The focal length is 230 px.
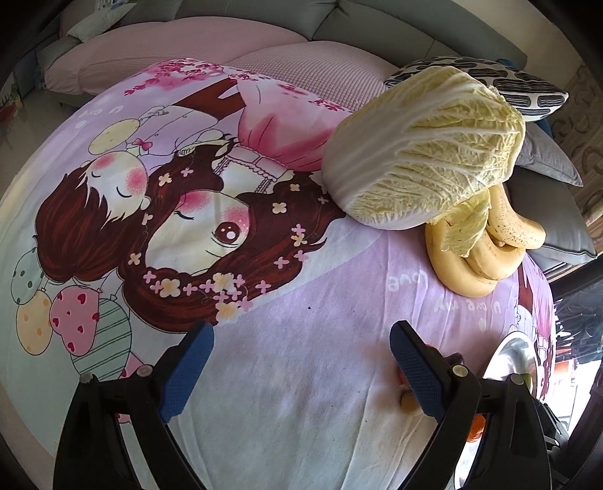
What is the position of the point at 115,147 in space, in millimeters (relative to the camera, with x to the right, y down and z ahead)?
(-200, -121, 168)

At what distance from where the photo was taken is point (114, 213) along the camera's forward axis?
160 mm

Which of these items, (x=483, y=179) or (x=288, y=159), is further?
(x=288, y=159)

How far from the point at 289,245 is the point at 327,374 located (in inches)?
4.28

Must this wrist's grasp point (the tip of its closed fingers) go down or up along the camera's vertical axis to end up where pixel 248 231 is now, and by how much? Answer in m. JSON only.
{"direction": "up", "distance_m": 0.058}

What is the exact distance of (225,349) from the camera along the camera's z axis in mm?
150

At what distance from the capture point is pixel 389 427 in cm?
15.2

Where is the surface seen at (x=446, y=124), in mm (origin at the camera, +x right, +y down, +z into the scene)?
(81, -75, 94)

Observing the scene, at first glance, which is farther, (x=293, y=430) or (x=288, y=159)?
(x=288, y=159)

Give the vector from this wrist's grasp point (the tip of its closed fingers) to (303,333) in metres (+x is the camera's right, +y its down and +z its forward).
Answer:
(0.003, 0.021, 0.038)

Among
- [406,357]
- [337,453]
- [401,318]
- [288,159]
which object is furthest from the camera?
[288,159]

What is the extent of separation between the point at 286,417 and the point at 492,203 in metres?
0.248

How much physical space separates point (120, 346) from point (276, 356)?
0.124 m

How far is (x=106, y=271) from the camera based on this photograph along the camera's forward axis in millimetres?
144

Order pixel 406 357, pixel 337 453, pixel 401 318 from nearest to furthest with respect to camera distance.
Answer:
pixel 406 357 < pixel 337 453 < pixel 401 318

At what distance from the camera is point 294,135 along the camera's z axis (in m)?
0.249

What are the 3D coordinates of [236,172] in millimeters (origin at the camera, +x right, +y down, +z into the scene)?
(-60, -82, 202)

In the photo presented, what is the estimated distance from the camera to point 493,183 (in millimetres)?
107

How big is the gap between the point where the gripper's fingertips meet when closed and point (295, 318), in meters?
0.043

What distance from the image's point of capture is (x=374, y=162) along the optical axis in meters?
0.141

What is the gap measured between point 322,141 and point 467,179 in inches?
7.53

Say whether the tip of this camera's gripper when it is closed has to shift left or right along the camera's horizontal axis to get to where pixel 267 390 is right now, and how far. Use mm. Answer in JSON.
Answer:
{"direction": "left", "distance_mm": 24}

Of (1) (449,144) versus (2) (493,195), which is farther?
(2) (493,195)

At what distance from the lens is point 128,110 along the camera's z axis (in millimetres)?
192

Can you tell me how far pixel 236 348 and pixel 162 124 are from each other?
249 mm

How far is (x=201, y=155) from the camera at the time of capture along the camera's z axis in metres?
0.196

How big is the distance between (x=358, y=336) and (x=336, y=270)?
0.058 m
